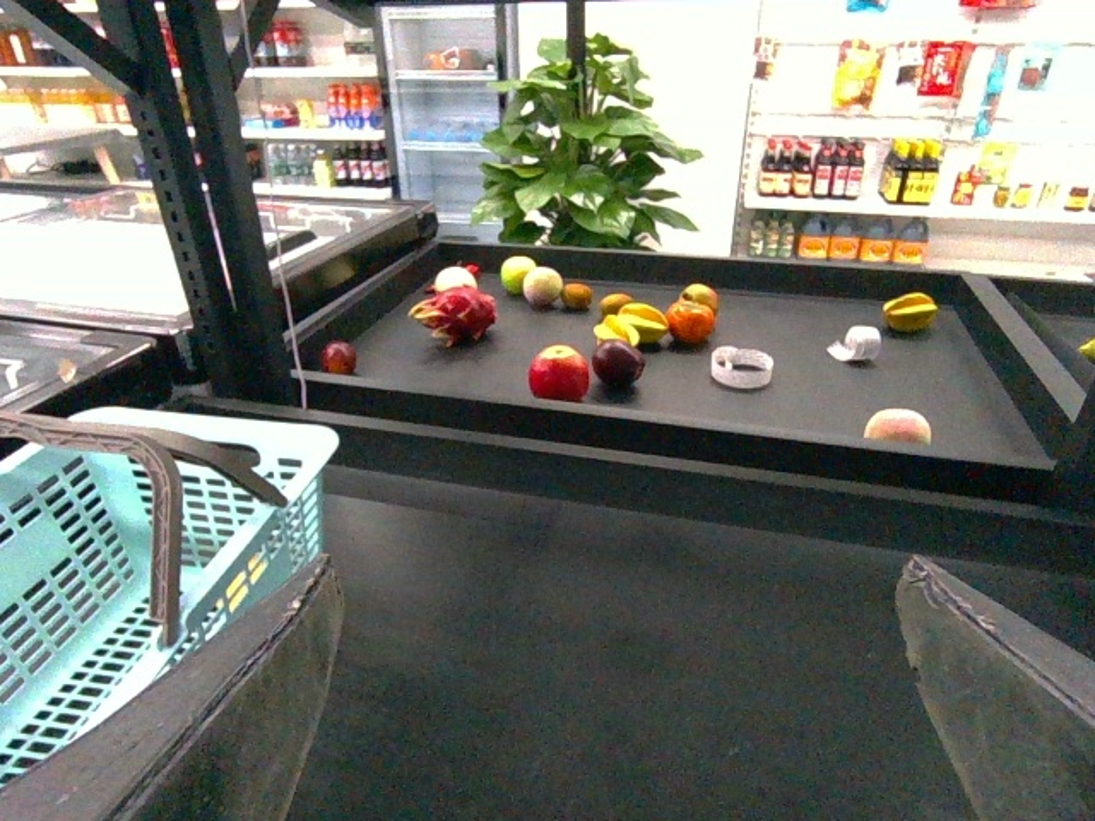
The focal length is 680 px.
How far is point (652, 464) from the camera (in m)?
0.784
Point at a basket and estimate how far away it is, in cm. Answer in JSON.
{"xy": [89, 633], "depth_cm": 5.8}
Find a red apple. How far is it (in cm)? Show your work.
Position in the image: (560, 368)
Edge pixels: (529, 372), (589, 372)
Size in pixels = 589 - 529 = 60 px
Real size ≈ 9.2 cm
Distance from the camera = focal length × real size / size in pixels = 680 × 9.2 / 60 = 104.3 cm
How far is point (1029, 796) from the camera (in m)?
0.074
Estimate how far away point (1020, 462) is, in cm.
79.0
